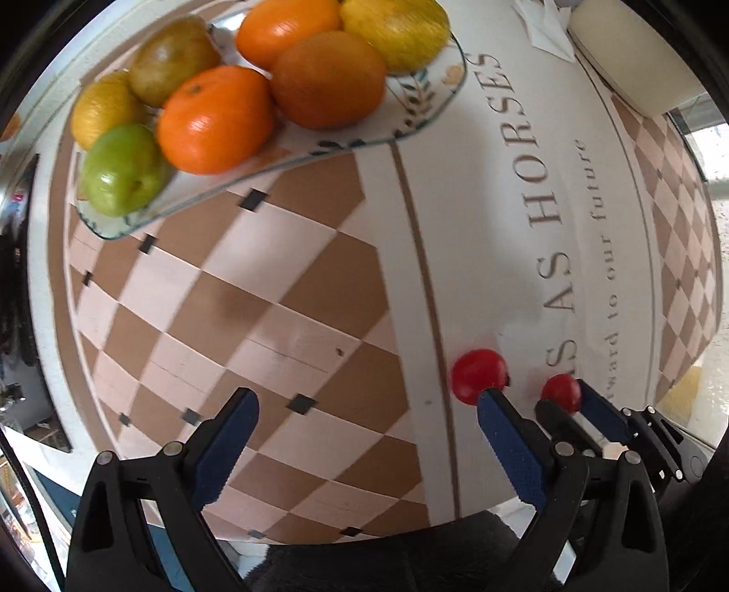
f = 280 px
Q1. How far does the surface at (239,196) sit from the surface at (436,210)?
A1. Straight line: 0.110m.

Q2. Not the pixel distance, the real one: how far is the surface at (458,345) from the surface at (537,436)?
A2. Around 0.082m.

Q3. What's the z-distance of the surface at (557,303) from the camera?
A3. The depth is 0.149m.

Q4. Say the depth of the surface at (215,224).
A4. Its depth is about 0.138m.

